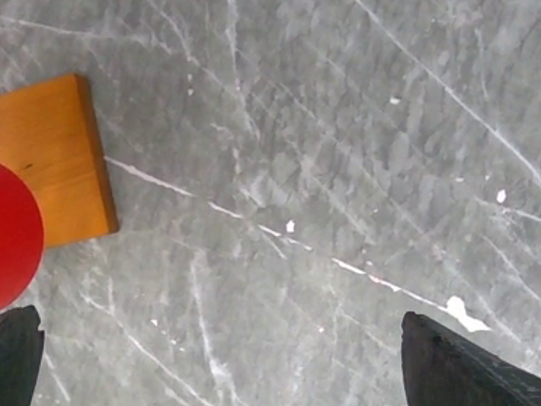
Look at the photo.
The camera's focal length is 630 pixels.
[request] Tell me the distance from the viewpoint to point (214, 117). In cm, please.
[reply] ~45.9 centimetres
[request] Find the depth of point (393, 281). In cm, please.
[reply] ~43.8 centimetres
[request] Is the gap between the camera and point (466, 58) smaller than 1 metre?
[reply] yep
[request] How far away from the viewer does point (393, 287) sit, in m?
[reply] ~0.438 metres
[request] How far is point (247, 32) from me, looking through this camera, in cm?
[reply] ~45.3 centimetres
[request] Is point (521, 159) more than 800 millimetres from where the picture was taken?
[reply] nope
